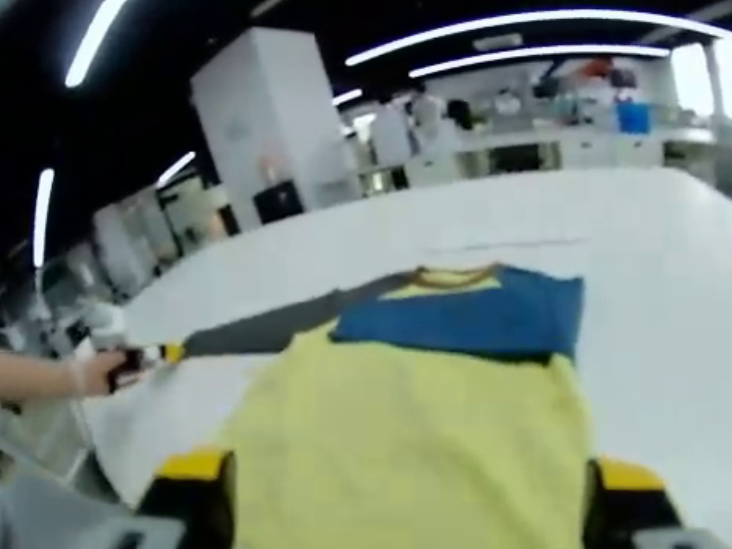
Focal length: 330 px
(1) distance camera pixel (341, 180)
Give it in cm.
Solution: 294 centimetres
(2) If you stretched a string from pixel (194, 312) straight to pixel (154, 185), how long would it be, in cm?
Solution: 533 centimetres
(3) Can you estimate how far pixel (171, 188) is from pixel (437, 46), in cm?
Solution: 525 centimetres
(4) Find the depth of pixel (437, 46). Give it in cm.
Solution: 487 centimetres
(5) Give the depth of pixel (222, 254) relative to the camera. Give it in cm.
Solution: 132 centimetres
(6) Find the distance between pixel (154, 185) and the camera. Give it in cm.
Solution: 464 centimetres
(7) In this photo, does pixel (194, 312) lie less than 34 centimetres from the point the shot was taken from? Reply YES or NO.
Solution: NO
(8) Tell me how far into the scene pixel (441, 276) sits, measured from the camera. Give it in cm.
Solution: 46 centimetres
